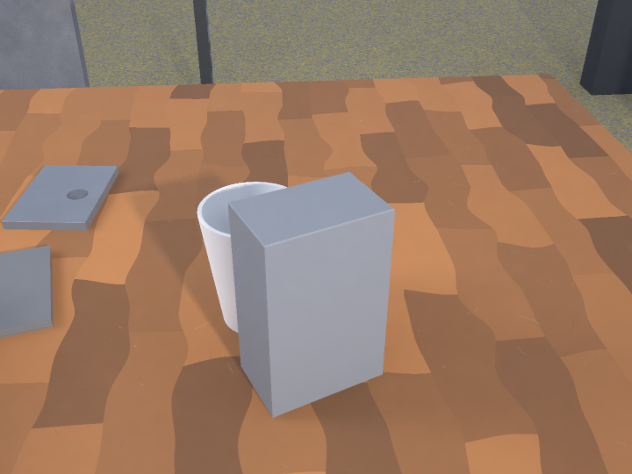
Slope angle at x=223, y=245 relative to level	83 degrees
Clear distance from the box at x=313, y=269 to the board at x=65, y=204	25 centimetres
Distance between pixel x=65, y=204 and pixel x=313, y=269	37 centimetres
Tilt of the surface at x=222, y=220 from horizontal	83 degrees
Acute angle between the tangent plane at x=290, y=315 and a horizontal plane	90 degrees
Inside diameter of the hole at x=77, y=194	2 centimetres
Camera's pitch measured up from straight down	56 degrees
